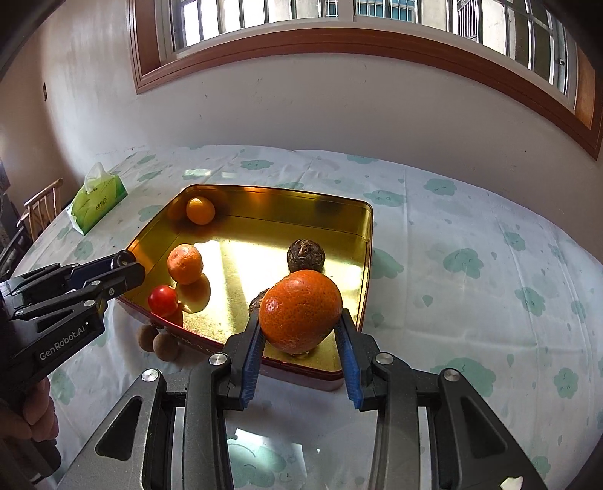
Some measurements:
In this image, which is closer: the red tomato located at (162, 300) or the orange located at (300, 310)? The orange
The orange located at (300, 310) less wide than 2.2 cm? Nope
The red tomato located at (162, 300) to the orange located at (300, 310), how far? 15.6 cm
